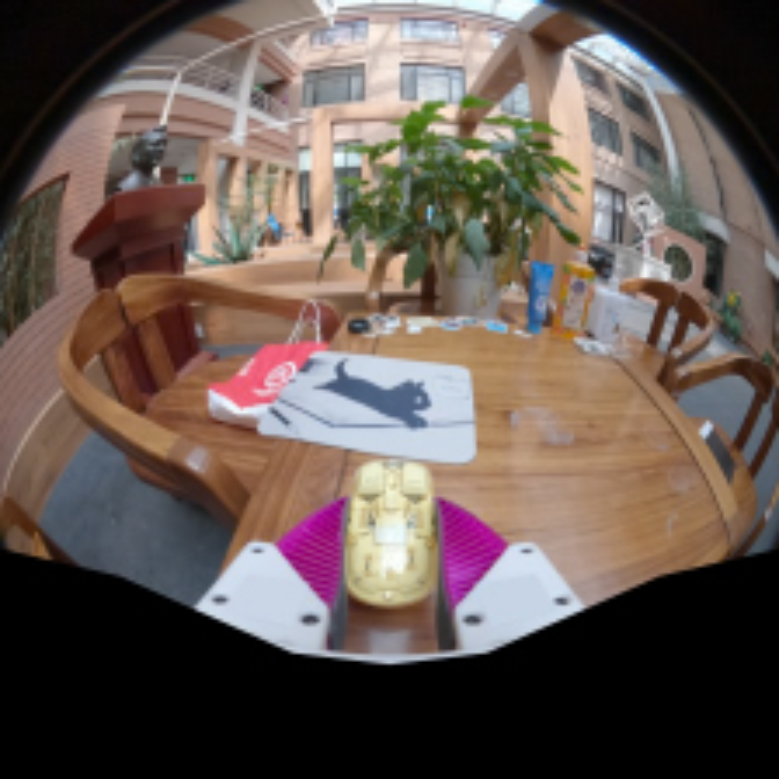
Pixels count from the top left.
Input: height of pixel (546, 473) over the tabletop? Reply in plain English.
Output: Its height is 0.0 cm.
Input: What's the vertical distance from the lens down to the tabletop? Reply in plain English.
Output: The camera is at 22.9 cm.
